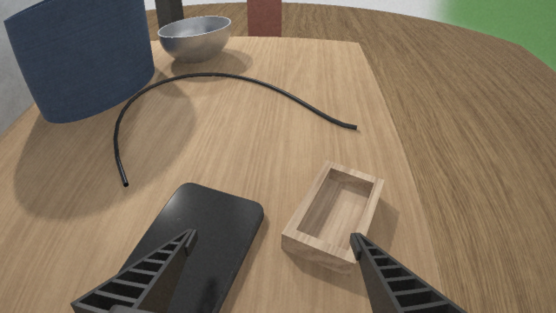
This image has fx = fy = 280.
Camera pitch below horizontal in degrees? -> 42°.
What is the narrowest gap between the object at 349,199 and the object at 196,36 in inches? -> 10.5 inches.
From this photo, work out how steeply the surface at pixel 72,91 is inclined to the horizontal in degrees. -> 88°.
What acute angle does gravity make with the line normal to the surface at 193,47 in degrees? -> 76°.
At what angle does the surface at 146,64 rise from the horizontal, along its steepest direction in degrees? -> 88°.
